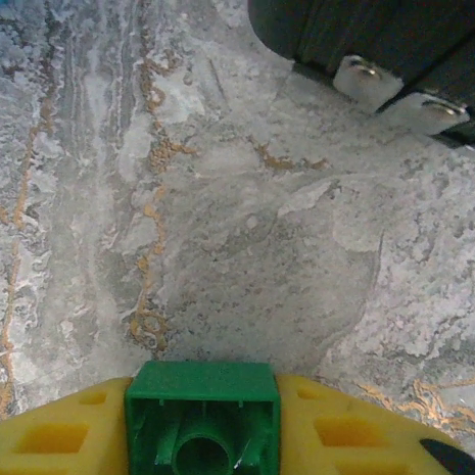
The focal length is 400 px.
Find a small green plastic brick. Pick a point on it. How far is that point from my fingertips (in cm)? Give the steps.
Where the fingertips would meet: pixel (202, 396), depth: about 9.3 cm
Small green plastic brick: pixel (202, 414), depth: about 8.5 cm
Forward = object depth - fingertip depth = 8.5 - 9.3 = -0.8 cm
Right of the fingertips: about 0.0 cm
Down from the fingertips: about 0.1 cm
Distance = sqrt(forward^2 + right^2 + down^2) = sqrt((-0.8)^2 + 0.0^2 + 0.1^2) = 0.8 cm
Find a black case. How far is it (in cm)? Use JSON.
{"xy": [400, 51], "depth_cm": 5.9}
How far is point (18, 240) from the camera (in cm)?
10.8
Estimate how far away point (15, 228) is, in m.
0.108
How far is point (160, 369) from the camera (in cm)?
9.7
